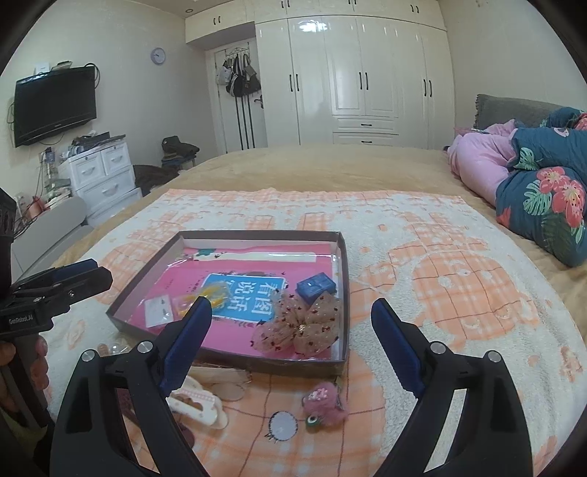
> Estimate the camera's range to the surface at (293, 83).
A) 132 cm B) 216 cm C) 80 cm D) 49 cm
B) 216 cm
> From this vantage point, how far off is the surface at (474, 301)?
A) 23 cm B) 12 cm C) 42 cm
A) 23 cm
> Would you say the surface at (453, 328) sits under 30 cm away from the camera?
A) No B) Yes
B) Yes
